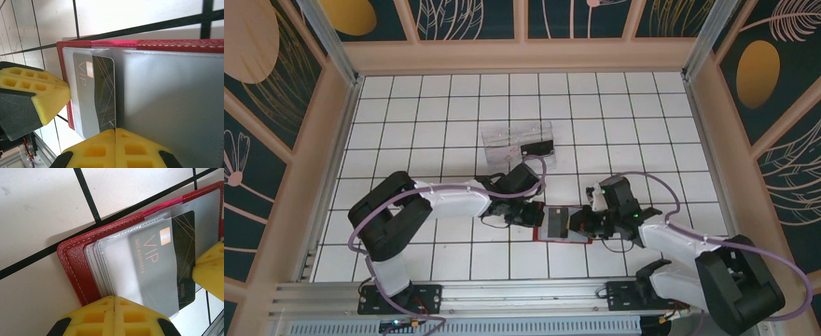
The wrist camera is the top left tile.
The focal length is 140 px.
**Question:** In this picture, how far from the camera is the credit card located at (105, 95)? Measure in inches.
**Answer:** 3.9in

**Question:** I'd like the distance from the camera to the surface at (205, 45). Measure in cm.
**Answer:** 5.6cm

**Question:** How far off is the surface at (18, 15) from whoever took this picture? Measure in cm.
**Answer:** 23.3cm

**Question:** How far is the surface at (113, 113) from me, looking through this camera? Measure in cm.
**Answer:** 9.7cm

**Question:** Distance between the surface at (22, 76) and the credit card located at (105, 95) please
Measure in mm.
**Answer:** 86mm

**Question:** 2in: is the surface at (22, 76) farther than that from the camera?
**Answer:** yes

